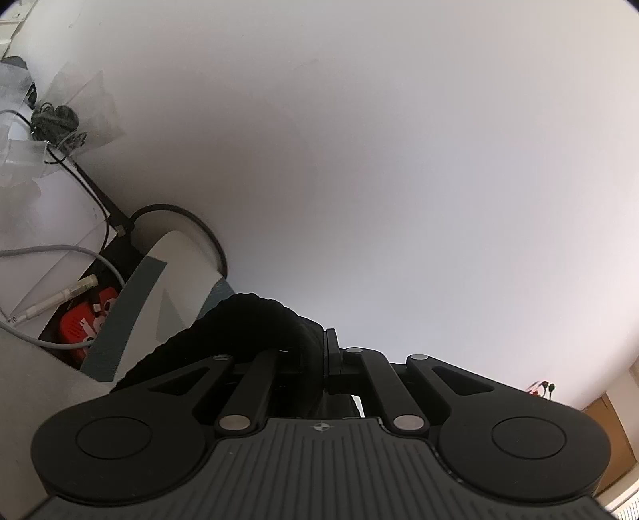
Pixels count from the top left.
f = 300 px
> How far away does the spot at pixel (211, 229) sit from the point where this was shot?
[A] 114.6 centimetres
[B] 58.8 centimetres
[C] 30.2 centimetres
[C] 30.2 centimetres
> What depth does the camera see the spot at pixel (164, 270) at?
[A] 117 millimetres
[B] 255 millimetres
[B] 255 millimetres
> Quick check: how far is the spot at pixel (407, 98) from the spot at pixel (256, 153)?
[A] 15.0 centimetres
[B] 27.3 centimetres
[A] 15.0 centimetres
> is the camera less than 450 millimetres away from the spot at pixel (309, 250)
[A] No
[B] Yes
[B] Yes
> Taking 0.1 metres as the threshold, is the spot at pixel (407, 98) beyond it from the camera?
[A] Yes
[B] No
[A] Yes
